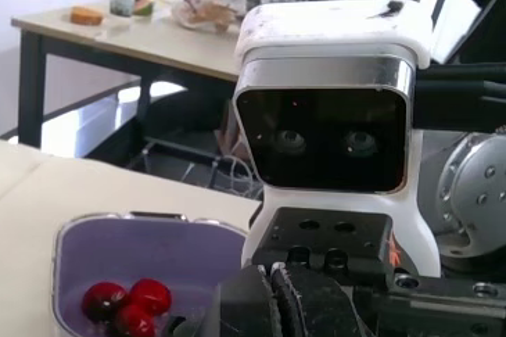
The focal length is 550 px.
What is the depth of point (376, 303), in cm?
13.9
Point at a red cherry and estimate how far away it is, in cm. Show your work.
Pixel: (149, 293)
Opposite edges: (134, 284), (169, 306)
Span in the image = sqrt((169 - 134)^2 + (306 - 284)^2) = 41 px
Physical span: about 3.0 cm
Distance = focal length * physical span / span in the image = 550 * 3.0 / 41 = 40.2 cm
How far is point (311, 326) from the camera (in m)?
0.070
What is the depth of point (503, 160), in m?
0.225
